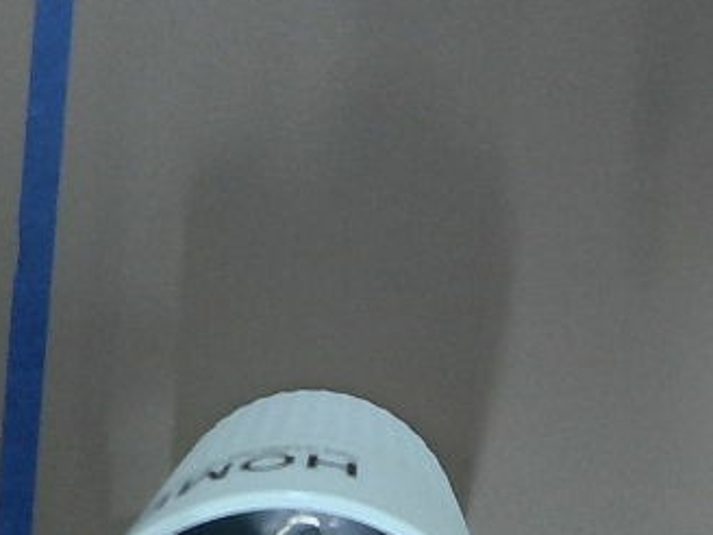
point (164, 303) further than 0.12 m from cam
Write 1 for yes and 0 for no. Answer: 1
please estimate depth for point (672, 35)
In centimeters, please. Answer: 26
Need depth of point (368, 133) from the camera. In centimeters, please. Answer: 26
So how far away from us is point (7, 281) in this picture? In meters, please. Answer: 0.26
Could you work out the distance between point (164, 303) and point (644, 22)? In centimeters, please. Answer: 14
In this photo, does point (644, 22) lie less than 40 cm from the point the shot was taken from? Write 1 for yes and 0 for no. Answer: 1
